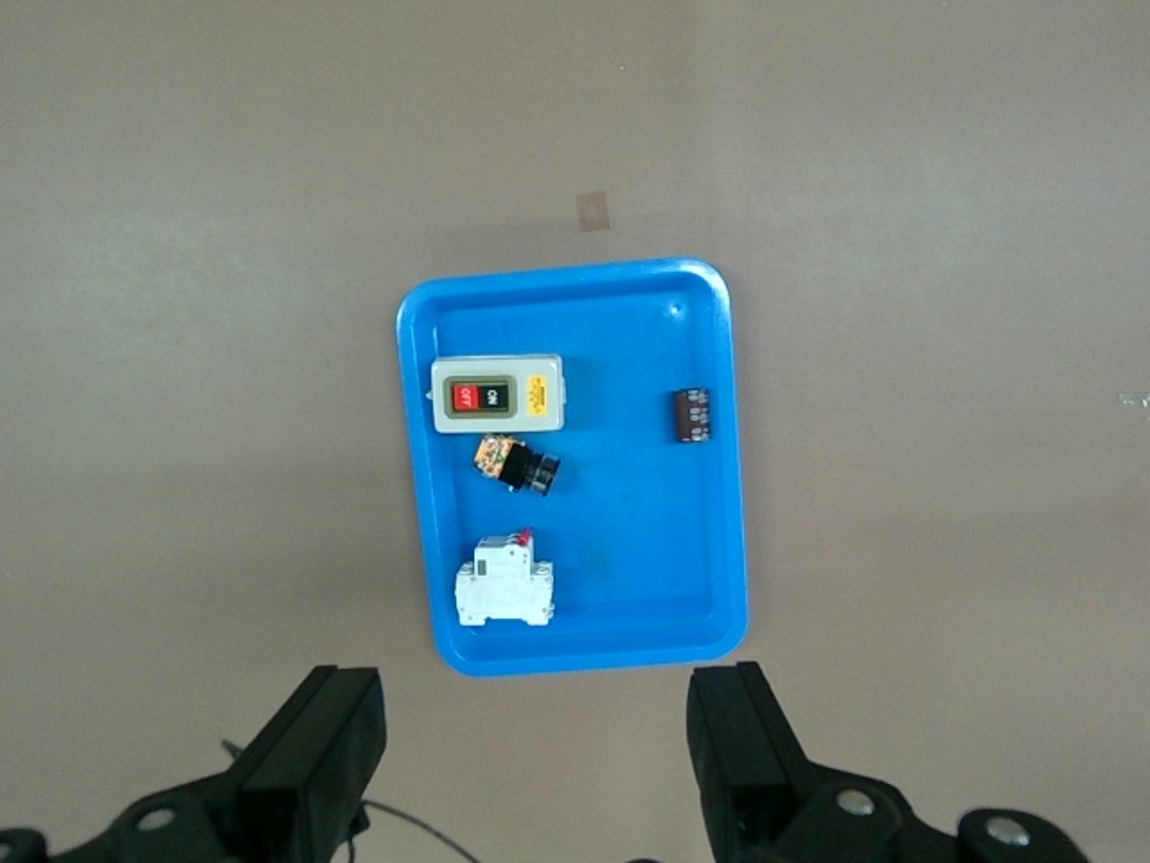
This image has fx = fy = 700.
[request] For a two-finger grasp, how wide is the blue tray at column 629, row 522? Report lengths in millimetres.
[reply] ~263 millimetres
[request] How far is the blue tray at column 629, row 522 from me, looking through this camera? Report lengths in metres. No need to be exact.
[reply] ~0.60 metres
